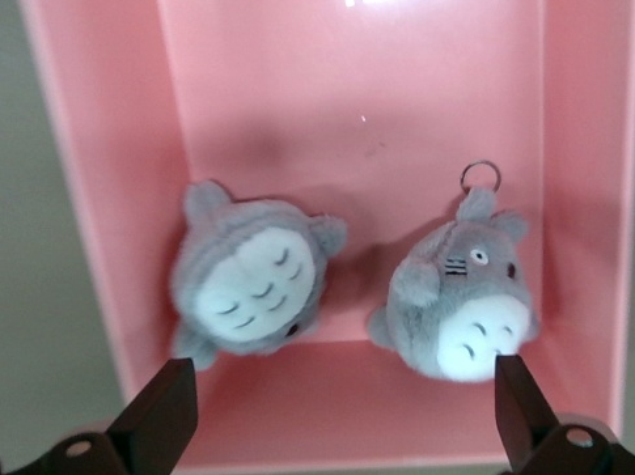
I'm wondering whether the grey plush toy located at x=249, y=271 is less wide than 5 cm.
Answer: no
